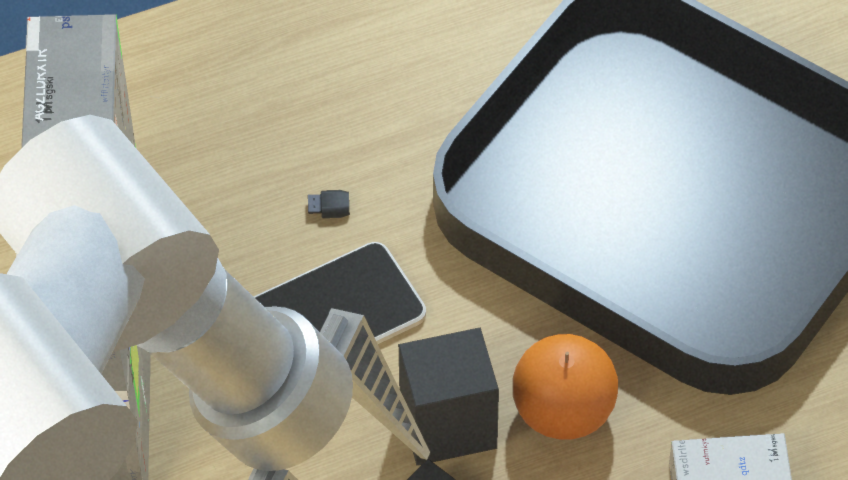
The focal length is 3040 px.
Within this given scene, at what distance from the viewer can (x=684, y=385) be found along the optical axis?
78.87 inches

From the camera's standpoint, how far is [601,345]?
202.1cm

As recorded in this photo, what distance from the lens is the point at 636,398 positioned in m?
1.998

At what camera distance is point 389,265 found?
2047 millimetres

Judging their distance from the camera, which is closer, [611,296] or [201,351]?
[201,351]

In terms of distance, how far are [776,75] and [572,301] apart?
24.3 cm

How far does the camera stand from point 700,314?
2.030 metres

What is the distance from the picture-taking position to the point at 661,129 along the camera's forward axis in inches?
83.23

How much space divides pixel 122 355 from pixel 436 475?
0.240 metres

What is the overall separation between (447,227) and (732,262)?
194 mm

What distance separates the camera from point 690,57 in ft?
7.048

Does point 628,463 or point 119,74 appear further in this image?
point 628,463

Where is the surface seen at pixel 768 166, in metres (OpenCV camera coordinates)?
(0.237, -0.051, 2.096)

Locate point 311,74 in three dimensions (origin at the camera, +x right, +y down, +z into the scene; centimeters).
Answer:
(-7.9, -11.7, 214.6)

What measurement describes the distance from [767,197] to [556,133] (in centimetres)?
15.3

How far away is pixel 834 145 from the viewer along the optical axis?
2106mm

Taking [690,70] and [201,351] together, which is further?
[690,70]

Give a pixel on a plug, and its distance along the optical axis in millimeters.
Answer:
(329, 204), 2072 millimeters
